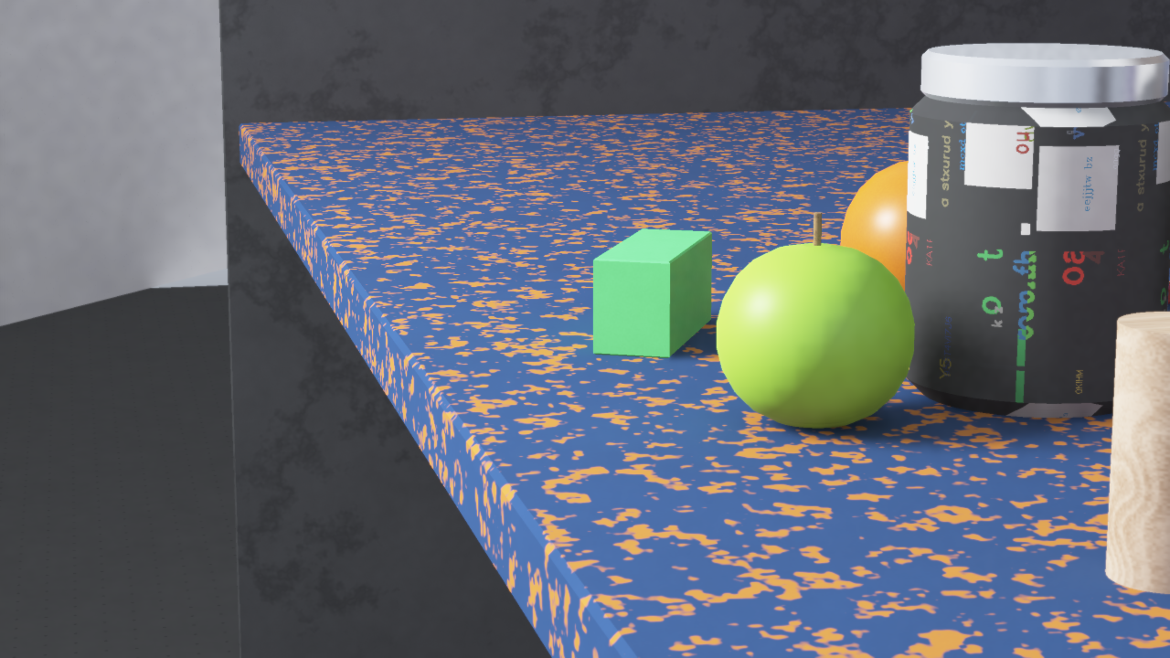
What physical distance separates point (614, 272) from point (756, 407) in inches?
4.89

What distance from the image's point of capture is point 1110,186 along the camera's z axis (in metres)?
0.690

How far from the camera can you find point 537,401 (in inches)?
28.76

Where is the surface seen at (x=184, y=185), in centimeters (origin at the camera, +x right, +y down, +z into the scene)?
(-94.2, -33.6, 524.2)

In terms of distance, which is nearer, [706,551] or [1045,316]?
[706,551]

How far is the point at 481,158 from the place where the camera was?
1378mm

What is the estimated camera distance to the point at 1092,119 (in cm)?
68.6

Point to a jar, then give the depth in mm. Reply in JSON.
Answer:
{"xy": [1034, 221], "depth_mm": 691}

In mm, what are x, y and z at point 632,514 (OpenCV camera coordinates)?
(13, 50, 600)

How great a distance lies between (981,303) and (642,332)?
141mm

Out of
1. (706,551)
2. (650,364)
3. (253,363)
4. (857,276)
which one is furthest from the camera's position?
(253,363)

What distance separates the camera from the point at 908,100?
5.545ft

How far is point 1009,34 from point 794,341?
3.574 feet

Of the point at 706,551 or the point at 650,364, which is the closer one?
the point at 706,551

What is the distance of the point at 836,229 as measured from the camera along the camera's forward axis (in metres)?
1.094

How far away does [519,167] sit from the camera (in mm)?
1334

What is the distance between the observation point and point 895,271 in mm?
819

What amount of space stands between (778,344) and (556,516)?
0.106 m
